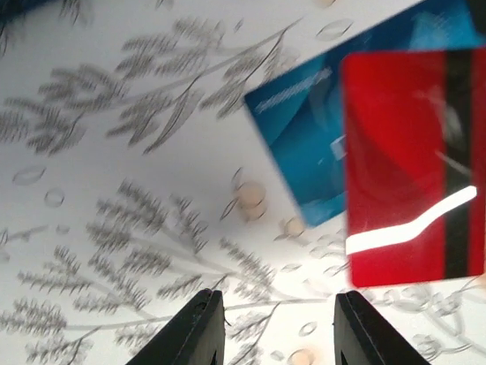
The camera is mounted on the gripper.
Relative to the gripper's current aim, how far over and up or down is the red credit card at [416, 94]? Give it in cm.
Answer:
Right 4.7 centimetres; up 4.0 centimetres.
Give the horizontal offset in the image from the fingertips to the blue VIP card at [295, 103]. Give it in cm.
Answer:
Right 0.5 centimetres.
Moving forward 11 centimetres along where it's aimed, does the hand stay short of the red credit card at [416, 94]?
Answer:
No.
would 4.3 centimetres of forward travel leave the gripper short of the blue VIP card at [295, 103]
Answer:
Yes.
